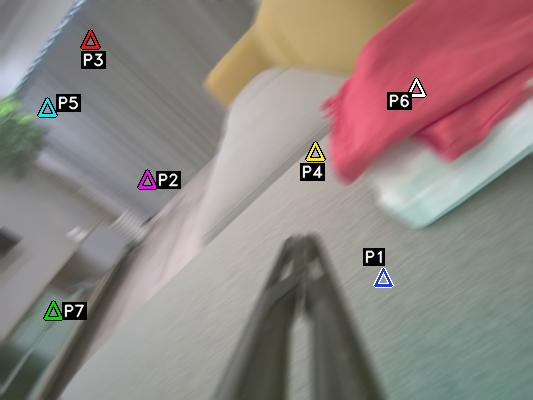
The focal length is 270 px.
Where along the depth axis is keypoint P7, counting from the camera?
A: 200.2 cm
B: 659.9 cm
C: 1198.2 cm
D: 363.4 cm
A
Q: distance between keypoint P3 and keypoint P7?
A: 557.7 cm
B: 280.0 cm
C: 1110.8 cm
B
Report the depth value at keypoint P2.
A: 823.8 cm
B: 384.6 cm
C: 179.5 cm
B
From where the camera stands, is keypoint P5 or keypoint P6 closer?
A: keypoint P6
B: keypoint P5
A
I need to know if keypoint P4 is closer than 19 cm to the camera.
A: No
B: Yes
A
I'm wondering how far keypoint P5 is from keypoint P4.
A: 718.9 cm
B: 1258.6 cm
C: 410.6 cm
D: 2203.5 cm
C
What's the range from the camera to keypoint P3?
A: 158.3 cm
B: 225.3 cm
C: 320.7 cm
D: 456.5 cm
C
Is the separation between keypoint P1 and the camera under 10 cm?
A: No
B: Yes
A
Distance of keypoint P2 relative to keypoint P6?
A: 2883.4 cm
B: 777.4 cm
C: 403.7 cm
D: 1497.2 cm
C
